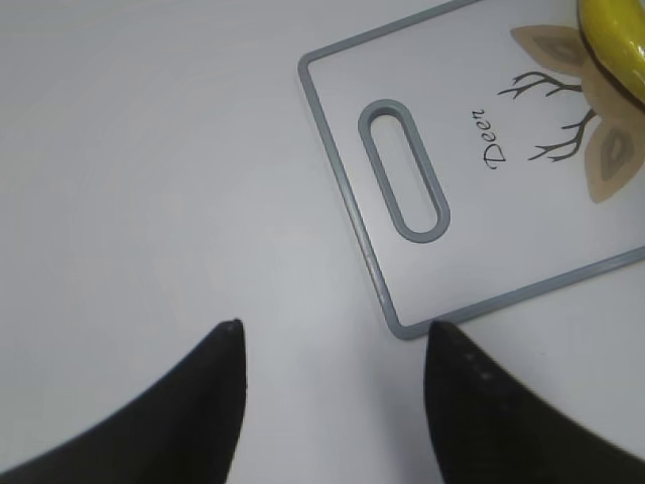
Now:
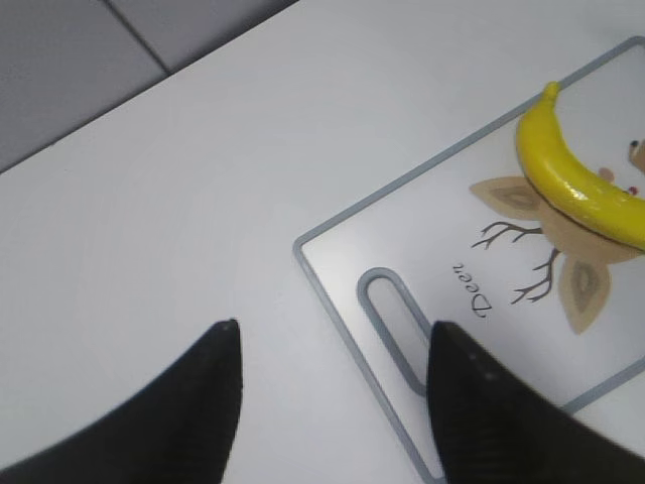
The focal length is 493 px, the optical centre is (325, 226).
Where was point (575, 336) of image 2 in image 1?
[593, 204]
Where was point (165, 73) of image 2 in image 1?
out of view
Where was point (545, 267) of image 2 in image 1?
[576, 128]
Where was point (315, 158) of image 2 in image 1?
out of view
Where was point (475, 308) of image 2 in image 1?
[486, 158]
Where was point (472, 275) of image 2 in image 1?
[491, 123]
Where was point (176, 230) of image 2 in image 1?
[174, 26]
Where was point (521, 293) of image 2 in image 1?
[542, 151]
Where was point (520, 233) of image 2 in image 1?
[556, 87]
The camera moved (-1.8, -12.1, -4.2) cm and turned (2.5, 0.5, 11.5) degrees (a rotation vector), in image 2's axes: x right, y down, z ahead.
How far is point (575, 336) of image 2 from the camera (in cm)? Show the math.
Match in image 1: (593, 204)
Lens distortion: small
Without the rotation = (593, 204) rotated by (-2.5, -0.5, -11.5) degrees = (579, 173)
Shift in y = 173 - 336 = -163 px
Pixels from centre = 173 - 226 = -53 px
Depth = (focal length × move down - pixels from centre × move ahead) / shift = (493 × (-12.1) - (-53) × (-4.2)) / (-163) = (-5965.3 - 222.6) / (-163) = -6187.9 / (-163) = 38.0 cm
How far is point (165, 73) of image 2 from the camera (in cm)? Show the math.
Match in image 1: out of view, so can't triangulate
Depth by eye ≈ 49.4 cm
